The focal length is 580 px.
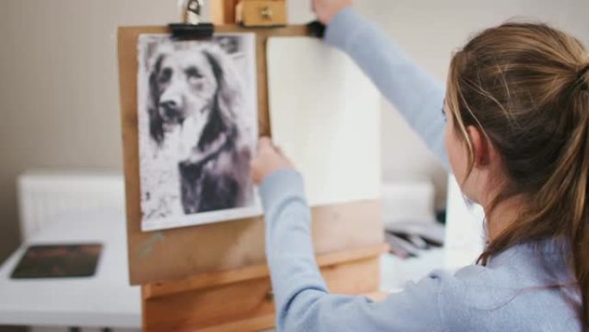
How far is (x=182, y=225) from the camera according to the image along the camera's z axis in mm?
856

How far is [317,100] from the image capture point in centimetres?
93

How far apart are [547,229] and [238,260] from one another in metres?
0.48

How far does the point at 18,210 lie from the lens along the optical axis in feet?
5.55

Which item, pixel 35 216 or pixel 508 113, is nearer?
pixel 508 113

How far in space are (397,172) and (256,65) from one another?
2.99 feet

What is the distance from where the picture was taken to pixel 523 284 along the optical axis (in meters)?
0.54

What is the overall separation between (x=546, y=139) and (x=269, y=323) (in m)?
0.52

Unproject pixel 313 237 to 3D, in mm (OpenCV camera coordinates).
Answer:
(32, 118, 955)

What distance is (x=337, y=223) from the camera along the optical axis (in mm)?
978

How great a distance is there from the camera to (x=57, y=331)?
1167 millimetres

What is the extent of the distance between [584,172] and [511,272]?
12cm

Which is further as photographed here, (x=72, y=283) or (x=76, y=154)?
(x=76, y=154)

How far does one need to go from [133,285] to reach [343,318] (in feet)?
1.17

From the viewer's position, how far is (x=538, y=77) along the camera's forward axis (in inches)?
21.8

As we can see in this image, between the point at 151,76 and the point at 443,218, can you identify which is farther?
the point at 443,218

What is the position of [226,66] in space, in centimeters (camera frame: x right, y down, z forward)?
(-10, -15, 86)

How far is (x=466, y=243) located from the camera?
1276 millimetres

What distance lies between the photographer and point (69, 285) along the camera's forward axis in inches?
45.2

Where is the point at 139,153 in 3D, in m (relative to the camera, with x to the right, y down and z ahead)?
(-0.22, -0.02, 0.81)

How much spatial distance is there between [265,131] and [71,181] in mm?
901

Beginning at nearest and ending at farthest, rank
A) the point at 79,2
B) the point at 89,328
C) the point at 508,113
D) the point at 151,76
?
the point at 508,113 < the point at 151,76 < the point at 89,328 < the point at 79,2

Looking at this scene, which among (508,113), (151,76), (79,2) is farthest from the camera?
(79,2)
